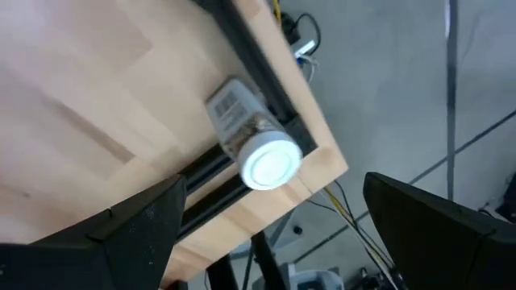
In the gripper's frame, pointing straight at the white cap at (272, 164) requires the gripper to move down.
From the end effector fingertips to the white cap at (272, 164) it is 7.6 centimetres.
